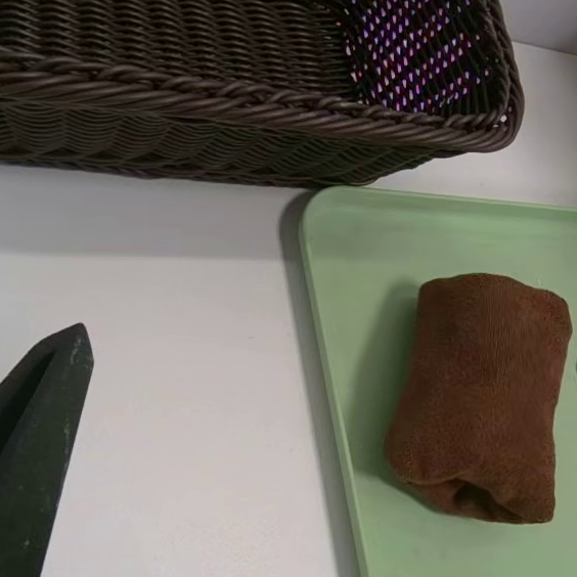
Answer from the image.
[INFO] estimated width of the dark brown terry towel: 7.4 cm.
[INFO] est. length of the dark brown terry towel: 12.3 cm.
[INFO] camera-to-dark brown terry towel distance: 29.5 cm.
